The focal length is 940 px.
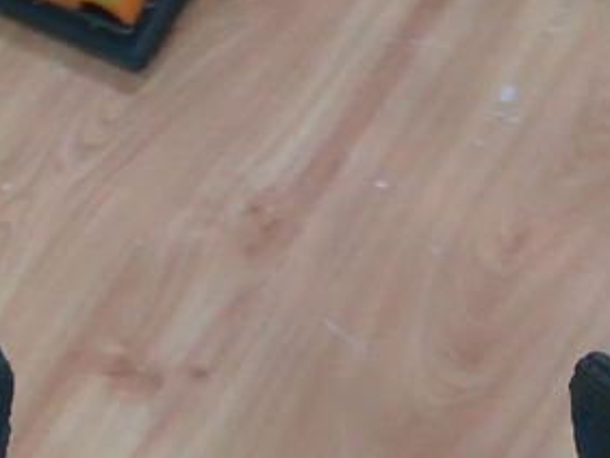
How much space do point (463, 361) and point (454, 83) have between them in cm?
12.9

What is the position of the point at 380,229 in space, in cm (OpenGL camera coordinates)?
(3.3, 0.0, -41.6)

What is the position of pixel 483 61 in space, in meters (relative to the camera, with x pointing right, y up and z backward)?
(0.082, 0.077, -0.434)

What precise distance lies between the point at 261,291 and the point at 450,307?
0.272 feet

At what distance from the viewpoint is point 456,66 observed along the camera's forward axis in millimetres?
435

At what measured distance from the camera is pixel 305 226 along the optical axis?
42.3cm

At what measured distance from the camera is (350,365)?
1.305 ft

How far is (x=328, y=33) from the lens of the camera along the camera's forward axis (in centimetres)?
45.4

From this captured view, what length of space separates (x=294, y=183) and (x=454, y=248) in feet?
0.260

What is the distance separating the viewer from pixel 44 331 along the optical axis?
42.9cm

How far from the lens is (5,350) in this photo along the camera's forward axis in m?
0.429

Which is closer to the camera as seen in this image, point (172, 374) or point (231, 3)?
point (172, 374)

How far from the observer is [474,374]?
0.387m

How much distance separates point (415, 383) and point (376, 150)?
0.108 metres

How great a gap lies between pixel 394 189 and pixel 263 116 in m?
0.073

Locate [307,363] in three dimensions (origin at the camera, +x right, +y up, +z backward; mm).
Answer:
(1, -58, -402)

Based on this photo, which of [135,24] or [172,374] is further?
[135,24]

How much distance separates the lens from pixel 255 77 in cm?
45.3

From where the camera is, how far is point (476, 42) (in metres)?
0.438

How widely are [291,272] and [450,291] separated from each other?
0.070 metres
